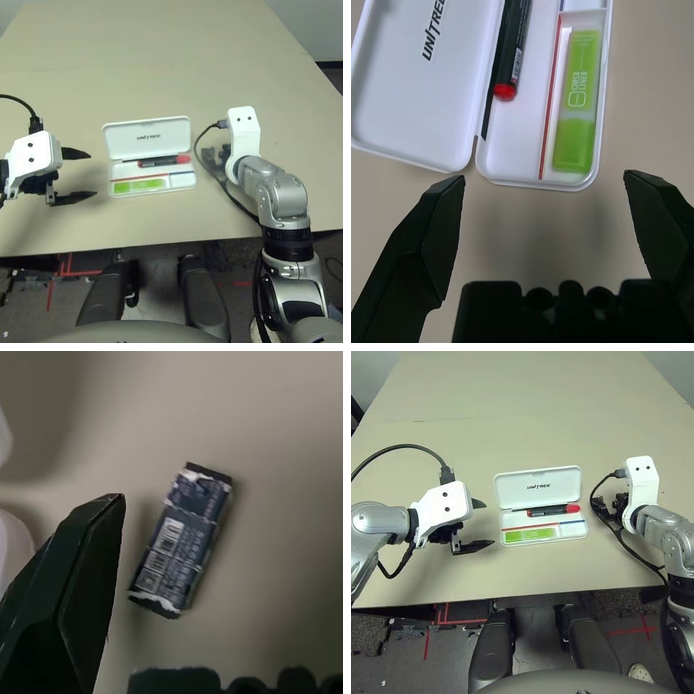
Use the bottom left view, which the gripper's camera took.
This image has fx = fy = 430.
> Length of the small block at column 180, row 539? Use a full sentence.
Measured end to end, the small block at column 180, row 539 is approximately 1.7 in.
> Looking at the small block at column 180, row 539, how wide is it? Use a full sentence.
The estimated width of the small block at column 180, row 539 is 0.7 in.
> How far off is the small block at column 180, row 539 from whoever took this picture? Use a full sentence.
Along the camera's viewing axis, the small block at column 180, row 539 is 4.7 in out.
